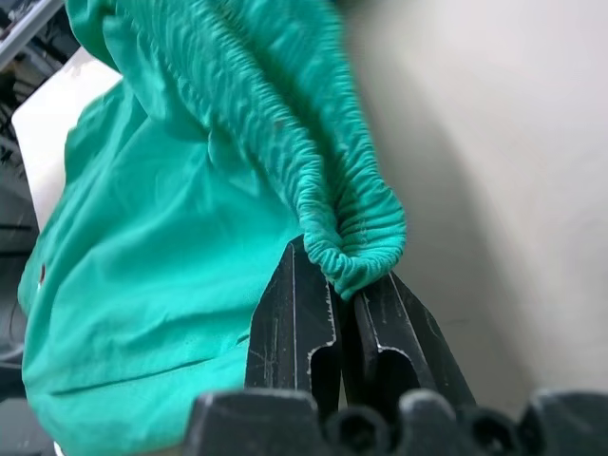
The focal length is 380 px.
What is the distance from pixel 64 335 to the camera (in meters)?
0.166

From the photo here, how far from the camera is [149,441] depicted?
0.407ft

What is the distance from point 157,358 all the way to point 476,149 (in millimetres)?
140

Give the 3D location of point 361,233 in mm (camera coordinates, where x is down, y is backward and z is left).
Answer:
(1, -74, -12)

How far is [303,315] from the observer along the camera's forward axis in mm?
62

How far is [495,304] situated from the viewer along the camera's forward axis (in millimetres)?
117

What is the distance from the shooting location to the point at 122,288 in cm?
16.6

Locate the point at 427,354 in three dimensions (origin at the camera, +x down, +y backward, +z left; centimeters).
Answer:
(2.1, -6.0, -2.0)

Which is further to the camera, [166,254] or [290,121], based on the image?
[166,254]

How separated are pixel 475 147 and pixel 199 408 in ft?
0.431

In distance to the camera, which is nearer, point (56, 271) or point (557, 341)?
point (557, 341)

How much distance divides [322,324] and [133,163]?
0.179m

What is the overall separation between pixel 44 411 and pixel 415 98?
0.204m

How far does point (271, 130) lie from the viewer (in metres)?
0.088

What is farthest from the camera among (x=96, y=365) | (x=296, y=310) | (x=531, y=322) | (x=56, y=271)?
(x=56, y=271)

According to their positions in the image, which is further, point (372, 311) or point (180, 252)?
point (180, 252)

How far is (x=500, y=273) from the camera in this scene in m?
0.121

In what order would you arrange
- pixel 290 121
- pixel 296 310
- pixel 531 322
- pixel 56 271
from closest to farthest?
pixel 296 310, pixel 290 121, pixel 531 322, pixel 56 271

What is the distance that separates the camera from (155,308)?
14.3 centimetres

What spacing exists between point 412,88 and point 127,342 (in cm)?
15.6

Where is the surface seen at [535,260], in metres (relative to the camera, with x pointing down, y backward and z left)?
(0.011, -0.117, -0.073)

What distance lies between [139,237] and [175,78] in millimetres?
72

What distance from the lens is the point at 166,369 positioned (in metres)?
0.132
